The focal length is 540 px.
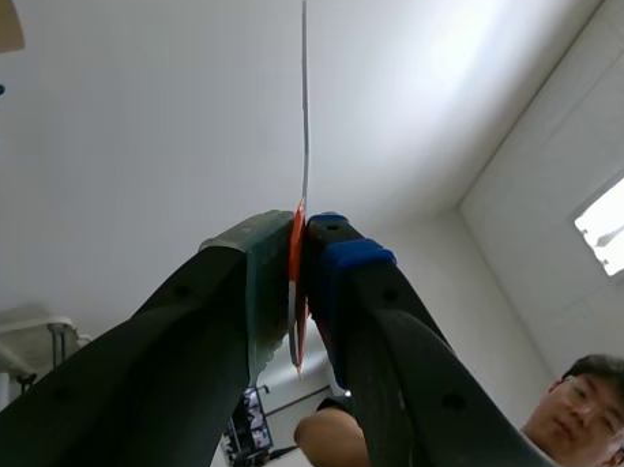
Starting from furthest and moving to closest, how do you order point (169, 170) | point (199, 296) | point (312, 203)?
point (312, 203), point (169, 170), point (199, 296)

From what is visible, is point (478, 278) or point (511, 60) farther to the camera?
point (478, 278)

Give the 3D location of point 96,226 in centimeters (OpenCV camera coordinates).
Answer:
(-67.6, -2.2, 172.1)

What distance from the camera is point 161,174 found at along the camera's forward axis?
1.611 m

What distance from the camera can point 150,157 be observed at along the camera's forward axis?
1519mm

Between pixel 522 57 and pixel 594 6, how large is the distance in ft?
0.875

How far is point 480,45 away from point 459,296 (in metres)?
1.458

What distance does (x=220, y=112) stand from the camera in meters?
1.458

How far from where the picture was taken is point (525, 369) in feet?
8.498

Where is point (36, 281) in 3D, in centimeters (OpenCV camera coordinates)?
(-93.6, 16.1, 187.7)

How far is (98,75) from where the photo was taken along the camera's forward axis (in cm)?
120.3

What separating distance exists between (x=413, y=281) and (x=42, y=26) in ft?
6.816

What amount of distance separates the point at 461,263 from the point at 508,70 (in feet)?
4.038

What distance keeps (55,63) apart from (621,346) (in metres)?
2.120

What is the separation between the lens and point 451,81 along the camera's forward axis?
5.671 ft

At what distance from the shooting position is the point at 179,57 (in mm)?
1243

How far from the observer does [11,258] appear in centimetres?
169.1

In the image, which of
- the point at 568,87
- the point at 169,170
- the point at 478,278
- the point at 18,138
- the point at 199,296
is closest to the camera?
the point at 199,296

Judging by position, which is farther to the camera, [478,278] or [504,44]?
[478,278]

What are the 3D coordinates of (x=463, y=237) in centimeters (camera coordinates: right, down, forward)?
(82.0, 2.2, 282.8)

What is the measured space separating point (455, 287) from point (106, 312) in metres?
1.659

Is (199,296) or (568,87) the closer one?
(199,296)

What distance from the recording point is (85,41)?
111.6cm
